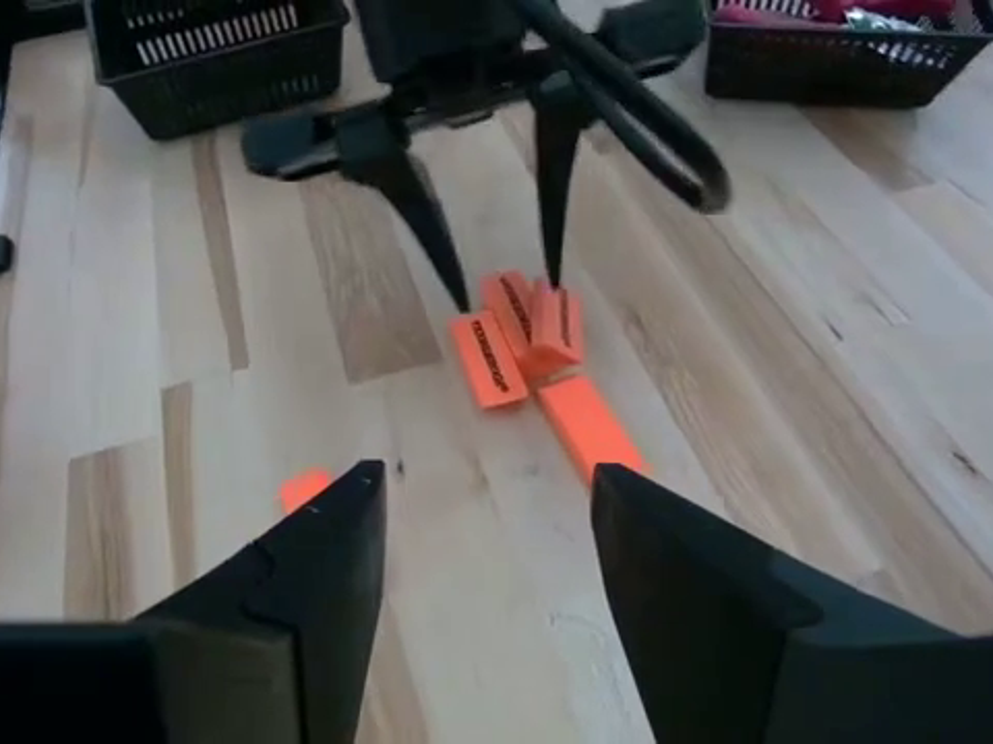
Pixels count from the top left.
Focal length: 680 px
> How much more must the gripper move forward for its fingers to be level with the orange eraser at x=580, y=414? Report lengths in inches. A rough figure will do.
7 in
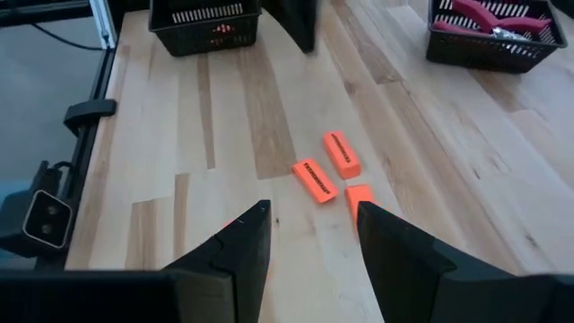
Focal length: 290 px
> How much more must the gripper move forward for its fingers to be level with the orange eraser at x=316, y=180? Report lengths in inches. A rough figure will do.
7 in
